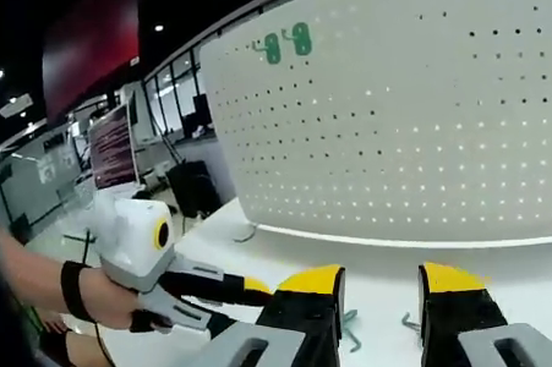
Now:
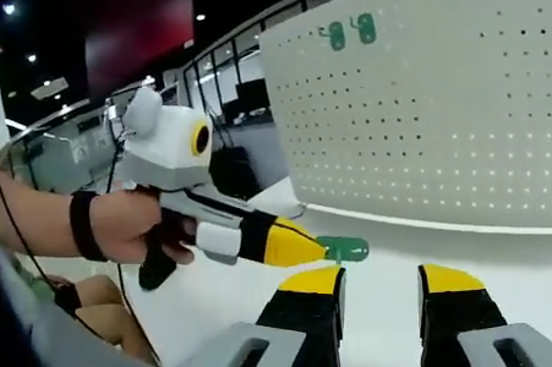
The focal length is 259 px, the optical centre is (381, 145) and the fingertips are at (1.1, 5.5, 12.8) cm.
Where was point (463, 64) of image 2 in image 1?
[417, 71]
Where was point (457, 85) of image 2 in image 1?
[413, 94]
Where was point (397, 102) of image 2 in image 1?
[353, 114]
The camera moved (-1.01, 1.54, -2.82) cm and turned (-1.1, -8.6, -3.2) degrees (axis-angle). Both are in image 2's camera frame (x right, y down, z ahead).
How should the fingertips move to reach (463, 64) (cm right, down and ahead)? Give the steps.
In image 1: (417, 71)
Lens distortion: small
With the camera's turn undone = (417, 71) rotated by (1.1, 8.6, 3.2) degrees = (463, 66)
Parallax in y = 66 - 64 = 2 px, too small to triangulate
Estimated depth ~ 30.1 cm
Right of the camera ~ 10.2 cm
Down from the camera ~ -10.2 cm
Offset = (right, down, depth) - fingertips = (10.2, -10.2, 30.1) - (1.1, 5.5, 12.8) = (9.1, -15.7, 17.3) cm
Between the fingers? no
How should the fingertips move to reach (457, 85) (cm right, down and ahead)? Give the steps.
In image 1: (413, 94)
Lens distortion: small
With the camera's turn undone = (413, 94) rotated by (1.1, 8.6, 3.2) degrees = (457, 90)
Parallax in y = 90 - 85 = 5 px, too small to triangulate
Estimated depth ~ 31.3 cm
Right of the camera ~ 9.6 cm
Down from the camera ~ -7.7 cm
Offset = (right, down, depth) - fingertips = (9.6, -7.7, 31.3) - (1.1, 5.5, 12.8) = (8.5, -13.2, 18.5) cm
Between the fingers? no
